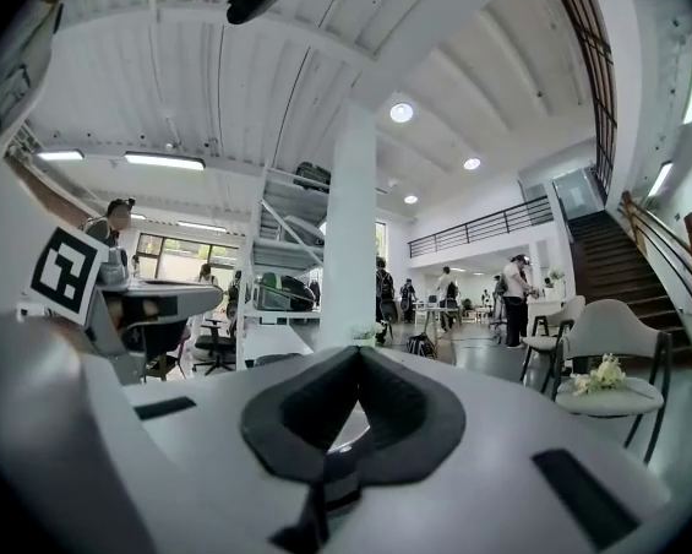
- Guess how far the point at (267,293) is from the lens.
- Roughly 1069mm.
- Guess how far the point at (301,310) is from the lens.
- Roughly 1192mm.
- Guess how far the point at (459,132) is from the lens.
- Roughly 4054mm.
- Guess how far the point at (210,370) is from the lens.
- Roughly 2024mm.
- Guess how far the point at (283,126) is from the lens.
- Roughly 1667mm.
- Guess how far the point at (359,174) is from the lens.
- Roughly 1056mm.
